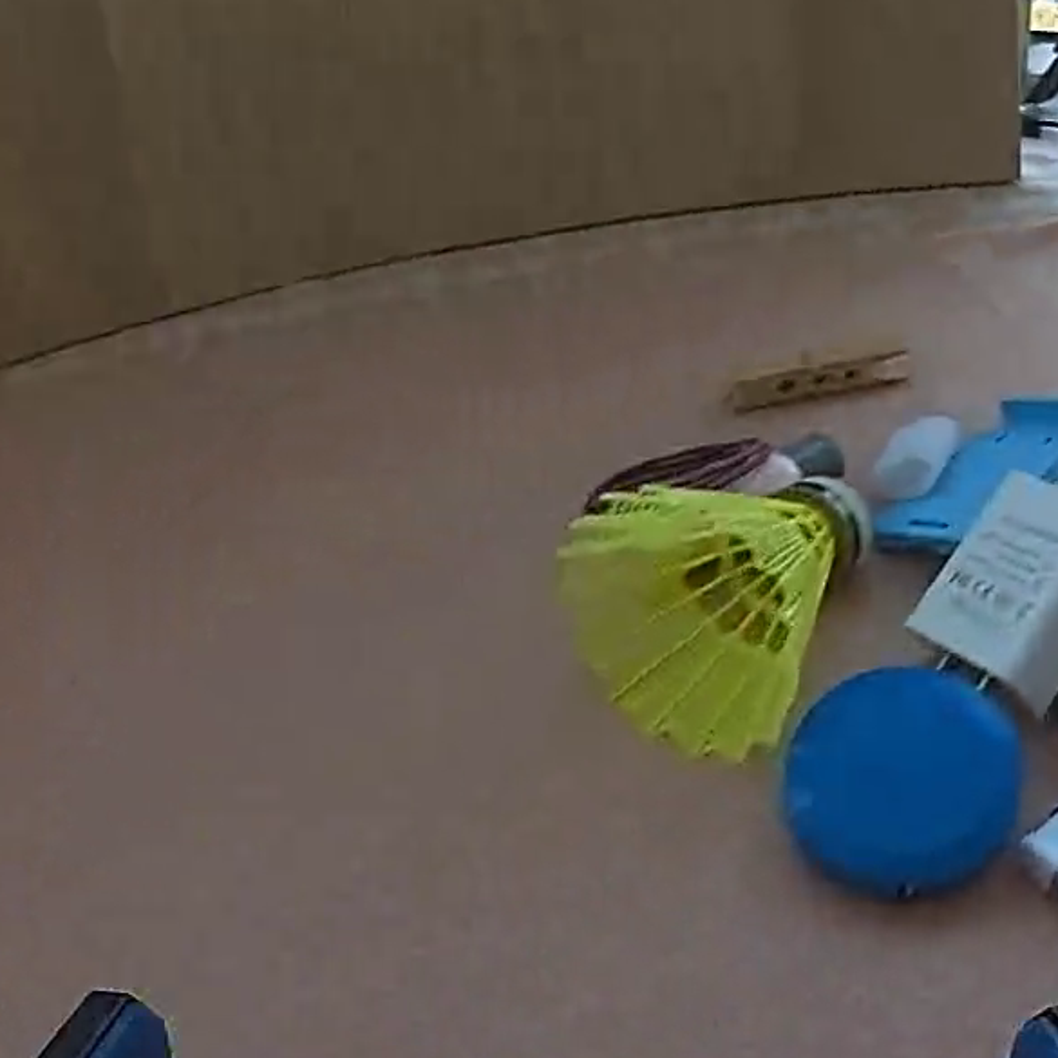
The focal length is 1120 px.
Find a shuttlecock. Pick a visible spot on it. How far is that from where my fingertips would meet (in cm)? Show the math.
Where the fingertips would meet: at (589, 981), depth ≈ 13.1 cm
Shuttlecock: at (689, 592), depth ≈ 25.3 cm
Ahead = object depth - fingertip depth = 25.3 - 13.1 = 12.2 cm
Right of the fingertips ≈ 2.3 cm
Down from the fingertips ≈ -5.7 cm
Total distance = sqrt(ahead^2 + right^2 + down^2) = sqrt(12.2^2 + 2.3^2 + (-5.7)^2) = 13.7 cm
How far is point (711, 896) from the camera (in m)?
0.223
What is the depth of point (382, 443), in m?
0.339
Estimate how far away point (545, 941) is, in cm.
21.9
